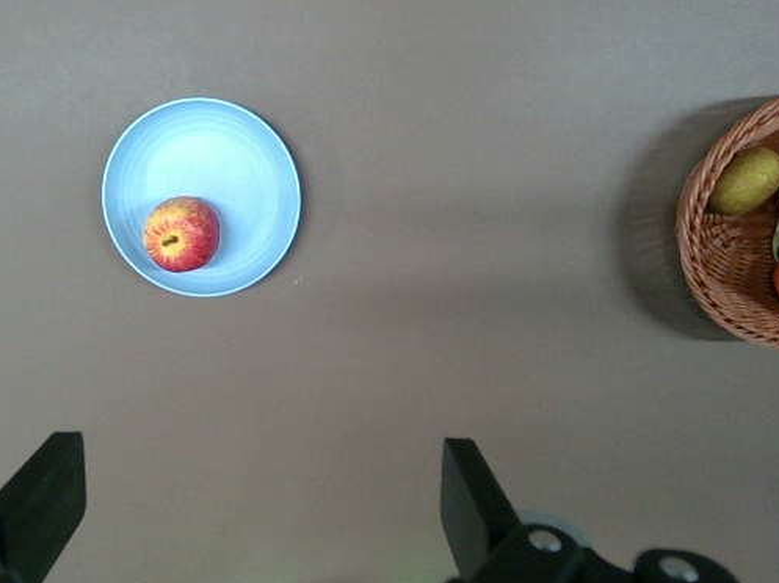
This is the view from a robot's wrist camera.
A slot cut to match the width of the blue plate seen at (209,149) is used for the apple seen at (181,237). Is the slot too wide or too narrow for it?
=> too wide
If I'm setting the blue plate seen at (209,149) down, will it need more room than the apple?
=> yes
